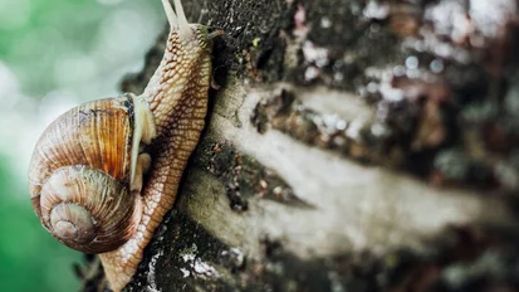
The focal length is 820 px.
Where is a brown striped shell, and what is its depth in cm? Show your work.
Pixel: (87, 175)
Opposite edges: (81, 251), (94, 101)
Span in pixels = √((94 − 81)² + (251 − 101)²) = 151 px
Physical span ≈ 3.9 cm
Depth = focal length × physical span / span in pixels = 820 × 3.9 / 151 = 21.2 cm
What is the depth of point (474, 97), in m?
0.142
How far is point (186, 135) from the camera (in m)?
0.197
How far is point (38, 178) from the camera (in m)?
0.219
